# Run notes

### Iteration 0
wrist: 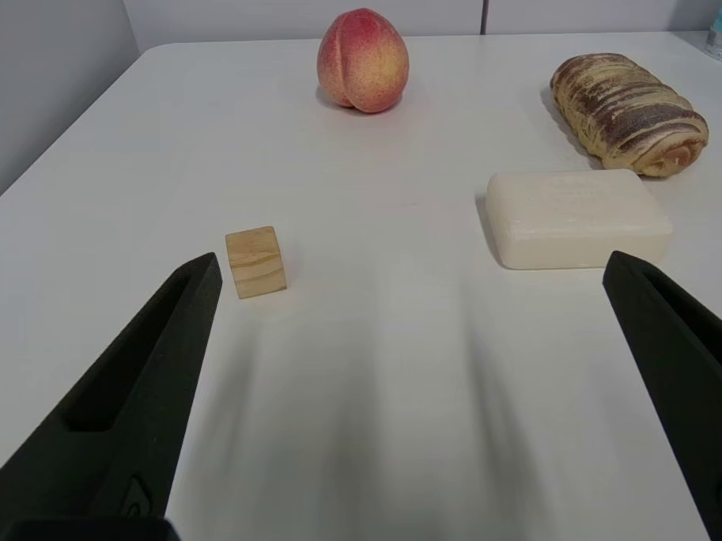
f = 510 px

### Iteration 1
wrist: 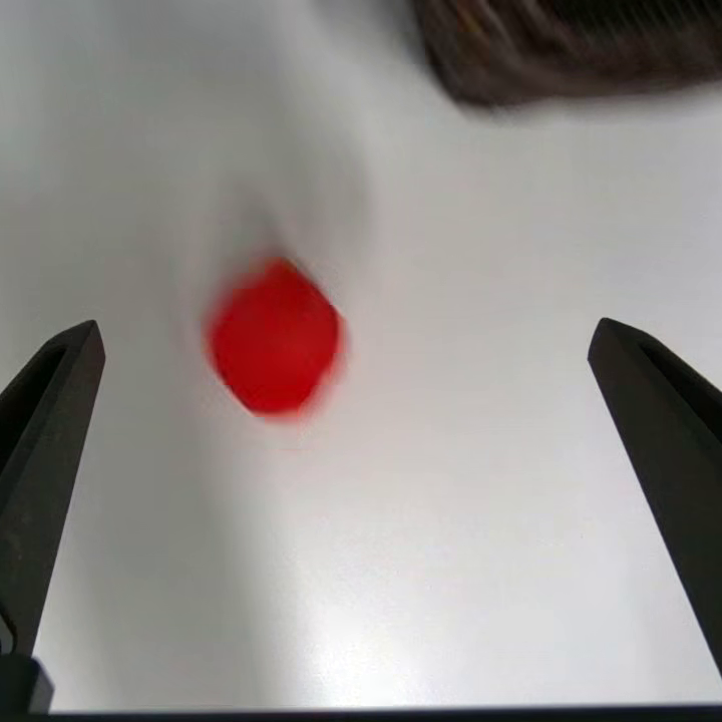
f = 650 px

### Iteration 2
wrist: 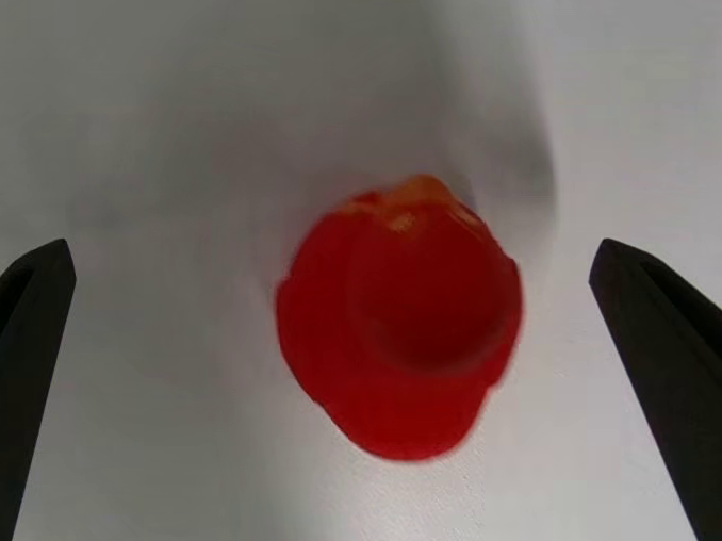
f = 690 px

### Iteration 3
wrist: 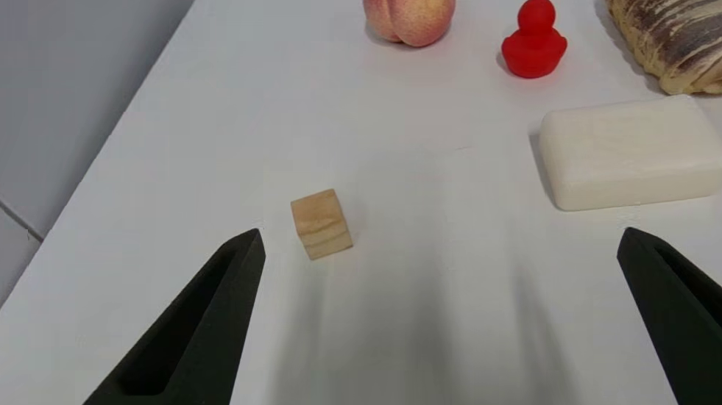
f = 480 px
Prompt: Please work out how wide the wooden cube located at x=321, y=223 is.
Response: Approximately 2.6 cm.


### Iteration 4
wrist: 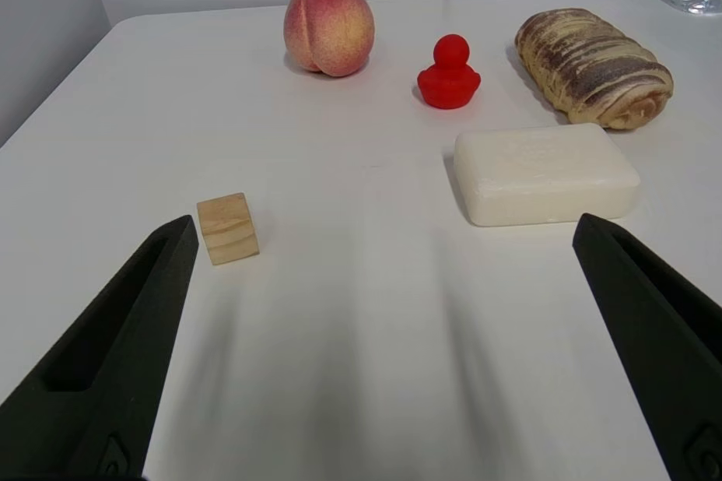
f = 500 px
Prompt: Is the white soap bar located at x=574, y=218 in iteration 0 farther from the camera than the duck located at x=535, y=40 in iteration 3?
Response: No.

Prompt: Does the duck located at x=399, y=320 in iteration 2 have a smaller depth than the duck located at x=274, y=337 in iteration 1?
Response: Yes.

